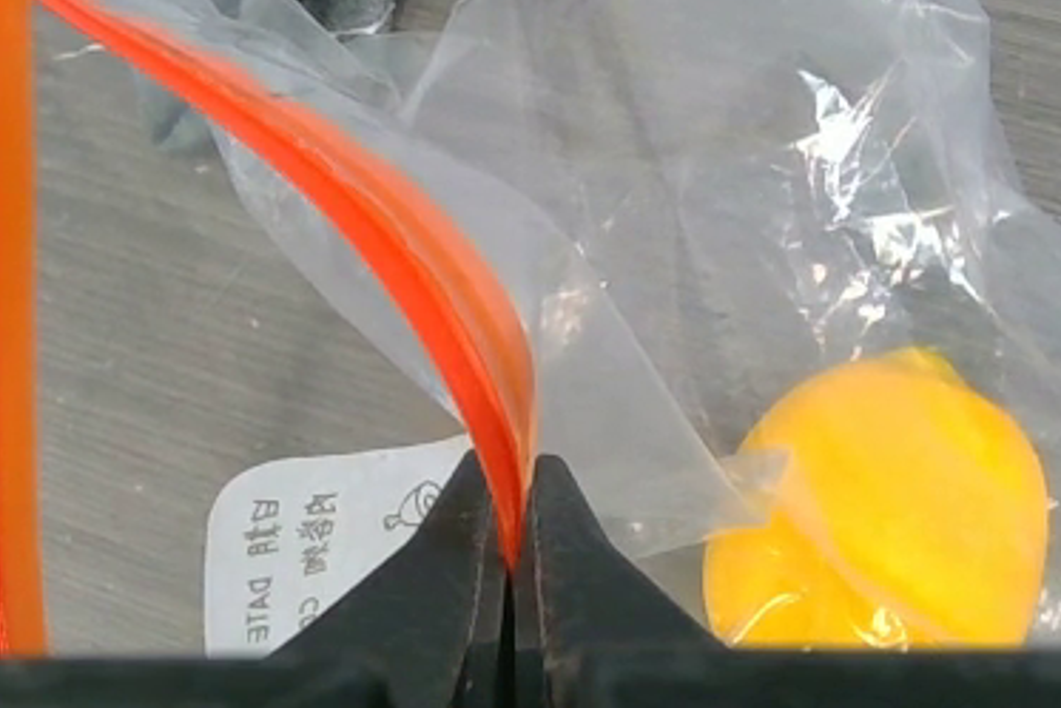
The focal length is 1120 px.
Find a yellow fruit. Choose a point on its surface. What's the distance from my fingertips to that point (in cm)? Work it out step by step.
Where the fingertips would meet: at (511, 476), depth ~ 14.9 cm
Yellow fruit: at (900, 535), depth ~ 23.3 cm
Ahead = object depth - fingertip depth = 23.3 - 14.9 = 8.4 cm
Right of the fingertips ~ 8.0 cm
Down from the fingertips ~ 2.3 cm
Total distance = sqrt(ahead**2 + right**2 + down**2) = sqrt(8.4**2 + 8.0**2 + 2.3**2) = 11.8 cm
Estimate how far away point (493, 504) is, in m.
0.12
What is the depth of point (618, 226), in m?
0.31
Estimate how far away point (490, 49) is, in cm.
33.2
